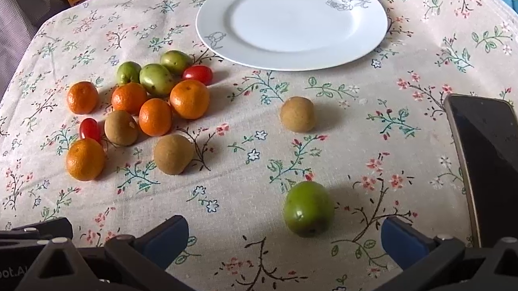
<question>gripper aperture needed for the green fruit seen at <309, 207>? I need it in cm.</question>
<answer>2.9 centimetres.</answer>
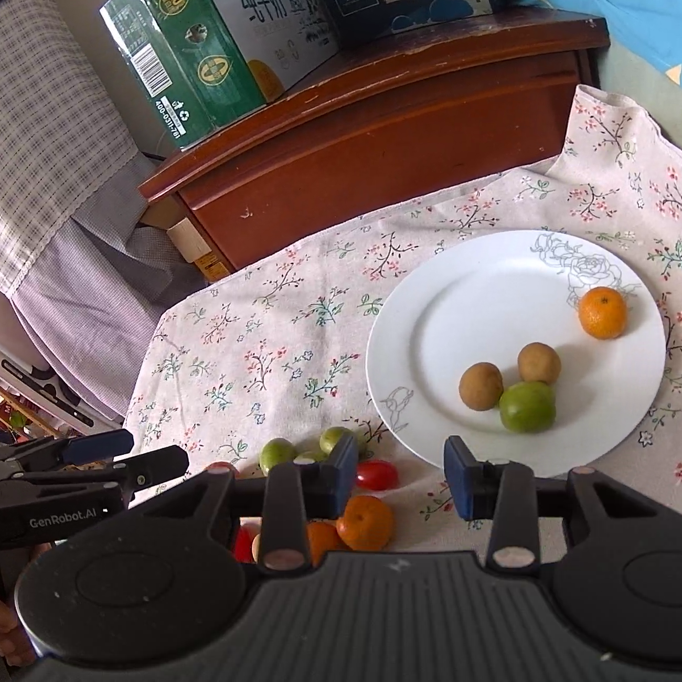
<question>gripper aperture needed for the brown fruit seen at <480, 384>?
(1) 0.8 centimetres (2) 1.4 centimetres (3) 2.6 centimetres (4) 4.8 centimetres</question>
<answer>3</answer>
